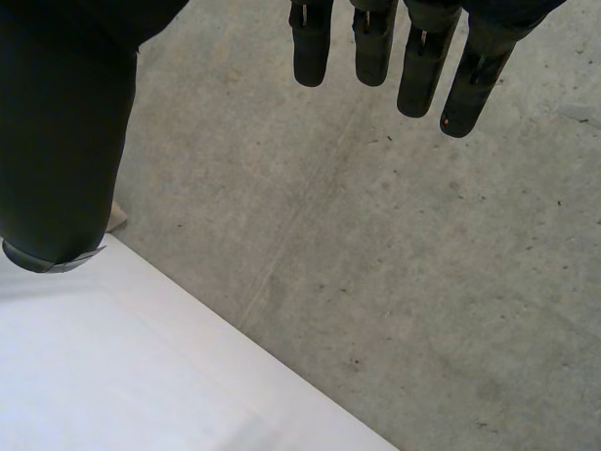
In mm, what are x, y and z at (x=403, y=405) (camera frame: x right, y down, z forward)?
(162, 284, 610)

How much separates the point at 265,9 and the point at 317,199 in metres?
0.382

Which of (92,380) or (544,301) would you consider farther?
(544,301)

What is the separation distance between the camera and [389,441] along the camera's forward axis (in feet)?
2.009

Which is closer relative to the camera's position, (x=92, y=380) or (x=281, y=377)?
(x=92, y=380)

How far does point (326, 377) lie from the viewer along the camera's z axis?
25.67 inches

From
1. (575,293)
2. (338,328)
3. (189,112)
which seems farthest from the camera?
(189,112)

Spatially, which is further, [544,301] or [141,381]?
[544,301]

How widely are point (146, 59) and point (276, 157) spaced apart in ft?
1.276

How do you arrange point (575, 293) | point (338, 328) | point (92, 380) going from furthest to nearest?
point (338, 328), point (575, 293), point (92, 380)

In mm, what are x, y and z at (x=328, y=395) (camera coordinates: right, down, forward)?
(47, 286, 648)

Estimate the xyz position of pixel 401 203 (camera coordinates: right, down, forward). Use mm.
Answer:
(163, -35, 627)

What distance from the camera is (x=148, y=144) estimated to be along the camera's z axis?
0.801 m

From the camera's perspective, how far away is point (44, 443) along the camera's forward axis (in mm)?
316

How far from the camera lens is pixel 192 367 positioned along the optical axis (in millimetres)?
520

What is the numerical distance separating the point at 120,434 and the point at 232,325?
0.357 meters

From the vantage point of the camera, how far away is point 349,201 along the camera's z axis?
2.150ft

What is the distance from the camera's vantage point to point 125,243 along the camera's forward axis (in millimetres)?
807

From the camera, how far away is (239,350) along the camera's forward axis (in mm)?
637

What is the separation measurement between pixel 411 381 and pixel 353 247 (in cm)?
23.0

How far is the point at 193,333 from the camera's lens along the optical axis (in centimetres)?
61.1

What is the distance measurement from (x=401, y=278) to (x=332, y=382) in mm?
210

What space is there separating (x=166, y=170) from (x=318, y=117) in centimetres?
33.1
